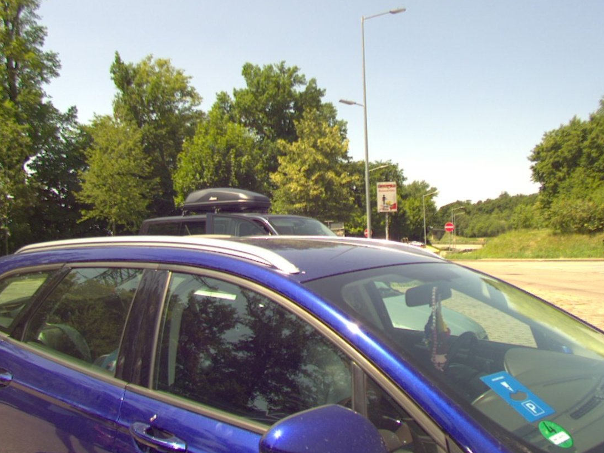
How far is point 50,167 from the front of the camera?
1481 inches

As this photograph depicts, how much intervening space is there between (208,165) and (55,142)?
45.1 feet

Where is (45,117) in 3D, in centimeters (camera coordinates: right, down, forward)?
(-1713, -708, 3648)

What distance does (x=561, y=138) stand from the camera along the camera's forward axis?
48814 millimetres

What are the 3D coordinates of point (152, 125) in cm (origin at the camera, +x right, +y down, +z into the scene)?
(-1285, -837, 4699)

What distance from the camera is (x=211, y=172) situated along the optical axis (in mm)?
34060

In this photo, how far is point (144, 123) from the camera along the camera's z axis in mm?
45578

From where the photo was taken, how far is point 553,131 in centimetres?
5079

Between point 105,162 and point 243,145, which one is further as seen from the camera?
point 243,145

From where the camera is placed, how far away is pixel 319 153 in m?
25.6

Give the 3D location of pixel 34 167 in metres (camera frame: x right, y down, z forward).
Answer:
(-19.44, -4.19, 39.58)

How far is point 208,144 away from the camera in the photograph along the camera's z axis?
115ft

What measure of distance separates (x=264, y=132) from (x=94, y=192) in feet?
161

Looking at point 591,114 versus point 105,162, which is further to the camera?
point 591,114

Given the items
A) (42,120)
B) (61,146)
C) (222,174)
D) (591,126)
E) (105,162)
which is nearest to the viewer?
(105,162)

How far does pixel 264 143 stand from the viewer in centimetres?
6887

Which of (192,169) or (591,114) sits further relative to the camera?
(591,114)

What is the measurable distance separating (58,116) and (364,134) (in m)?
27.1

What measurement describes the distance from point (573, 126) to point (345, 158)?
33161 millimetres

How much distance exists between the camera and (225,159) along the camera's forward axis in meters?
34.9

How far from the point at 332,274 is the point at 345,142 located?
2231 centimetres

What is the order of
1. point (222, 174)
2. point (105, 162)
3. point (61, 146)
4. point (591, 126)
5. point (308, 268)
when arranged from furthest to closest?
point (591, 126)
point (61, 146)
point (222, 174)
point (105, 162)
point (308, 268)

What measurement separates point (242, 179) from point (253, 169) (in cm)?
175
